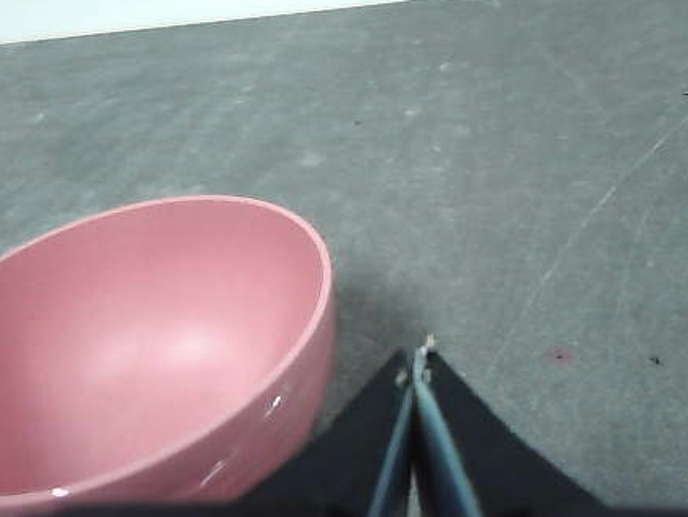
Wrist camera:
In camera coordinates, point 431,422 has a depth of 10.4 centimeters.
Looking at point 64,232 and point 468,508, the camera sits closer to point 468,508.
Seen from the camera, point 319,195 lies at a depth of 43.1 centimeters.
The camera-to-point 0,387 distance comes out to 25.9 centimeters.
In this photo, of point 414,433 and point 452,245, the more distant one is point 452,245.
